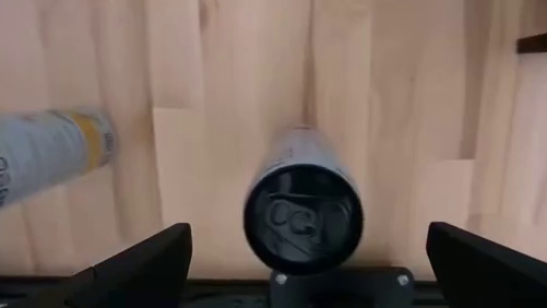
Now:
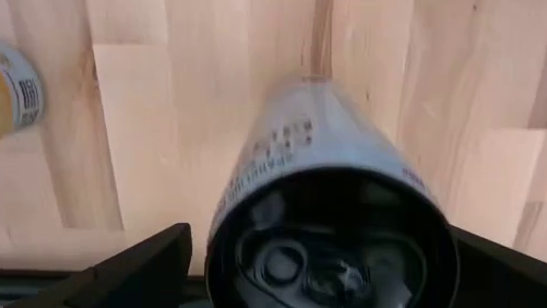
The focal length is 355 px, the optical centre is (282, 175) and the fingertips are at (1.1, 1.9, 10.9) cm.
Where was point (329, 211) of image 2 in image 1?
[301, 187]
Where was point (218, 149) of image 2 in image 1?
[238, 178]
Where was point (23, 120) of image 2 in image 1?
[104, 160]
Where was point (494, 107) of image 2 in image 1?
[433, 145]
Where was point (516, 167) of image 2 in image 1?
[457, 188]
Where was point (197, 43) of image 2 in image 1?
[223, 106]
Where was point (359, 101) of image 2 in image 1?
[338, 142]
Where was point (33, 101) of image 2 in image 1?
[111, 146]
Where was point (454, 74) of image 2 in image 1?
[402, 124]
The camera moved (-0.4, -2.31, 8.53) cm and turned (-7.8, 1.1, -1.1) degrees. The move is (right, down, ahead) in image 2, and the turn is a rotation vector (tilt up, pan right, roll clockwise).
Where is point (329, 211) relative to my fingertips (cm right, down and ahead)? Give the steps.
In image 1: (301, 187)
Lens distortion: small
Corrected for the turn = (301, 187) rotated by (7.8, -1.1, 1.1) degrees = (294, 139)
Disparity in y = 139 - 211 = -72 px
Pixels from centre = 139 - 175 = -36 px
Depth = (focal length × move down - pixels from centre × move ahead) / disparity = (355 × (-2.31) - (-36) × 8.53) / (-72) = (-820.05 - (-307.08)) / (-72) = -512.97 / (-72) = 7.1 cm
Right of the camera = (x - centre x) × depth / focal length = (329 - 282) × 7.1 / 355 = 0.9 cm
Down from the camera = (y - centre y) × depth / focal length = (211 - 175) × 7.1 / 355 = 0.7 cm
From the fingertips = (right, down, depth) - fingertips = (0.9, 0.7, 7.1) - (1.1, 1.9, 10.9) = (-0.2, -1.2, -3.8) cm
Is that point where the fingertips would close? no
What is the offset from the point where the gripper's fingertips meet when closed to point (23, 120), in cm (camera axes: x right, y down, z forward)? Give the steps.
In image 1: (104, 160)
Lens distortion: small
Corrected for the turn = (104, 160) rotated by (7.8, -1.1, 1.1) degrees = (93, 107)
Disparity in x = 93 - 23 = 70 px
Pixels from centre = 93 - 282 = -189 px
Depth = (focal length × move right - pixels from centre × move ahead) / disparity = (355 × (-0.4) - (-189) × 8.53) / 70 = (-142 - (-1612.17)) / 70 = 1470.17 / 70 = 21.0 cm
Right of the camera ≈ -15.5 cm
Down from the camera ≈ -3.3 cm
From the fingertips = (right, down, depth) - fingertips = (-15.5, -3.3, 21.0) - (1.1, 1.9, 10.9) = (-16.6, -5.2, 10.1) cm
Is that point where the fingertips would close? no
